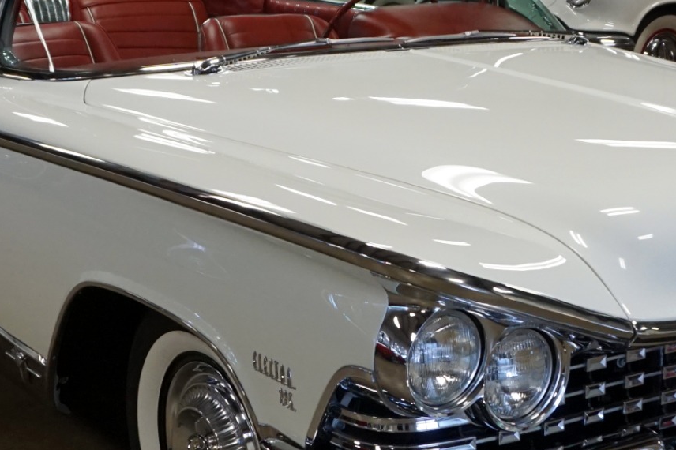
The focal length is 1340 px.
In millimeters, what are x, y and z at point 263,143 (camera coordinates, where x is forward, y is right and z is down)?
(2295, -127, -139)

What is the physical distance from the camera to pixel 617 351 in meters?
1.87

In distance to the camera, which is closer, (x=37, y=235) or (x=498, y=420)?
(x=498, y=420)

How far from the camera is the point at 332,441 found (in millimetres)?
1901

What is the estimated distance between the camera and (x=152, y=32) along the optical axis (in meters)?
3.16

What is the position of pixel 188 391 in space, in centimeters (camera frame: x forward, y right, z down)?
(235, -26, 29)

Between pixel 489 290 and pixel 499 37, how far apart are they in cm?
160

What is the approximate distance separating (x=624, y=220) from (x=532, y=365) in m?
0.26

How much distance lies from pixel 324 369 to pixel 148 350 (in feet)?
2.07

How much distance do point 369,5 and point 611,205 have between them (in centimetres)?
154

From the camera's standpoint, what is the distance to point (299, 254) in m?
1.93

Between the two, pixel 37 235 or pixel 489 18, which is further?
pixel 489 18

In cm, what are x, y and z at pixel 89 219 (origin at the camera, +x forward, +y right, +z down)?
(239, -44, -1)

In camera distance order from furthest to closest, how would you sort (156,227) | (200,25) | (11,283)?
(200,25), (11,283), (156,227)

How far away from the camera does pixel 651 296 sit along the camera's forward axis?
1857mm

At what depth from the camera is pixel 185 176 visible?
2.18 meters

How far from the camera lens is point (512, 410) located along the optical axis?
1.84 m

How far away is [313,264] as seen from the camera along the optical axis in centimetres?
191

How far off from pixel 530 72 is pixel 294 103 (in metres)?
0.58

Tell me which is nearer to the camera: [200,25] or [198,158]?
[198,158]

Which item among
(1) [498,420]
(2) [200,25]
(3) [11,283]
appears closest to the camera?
(1) [498,420]

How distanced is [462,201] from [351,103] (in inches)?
23.2

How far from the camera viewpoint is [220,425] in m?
2.30
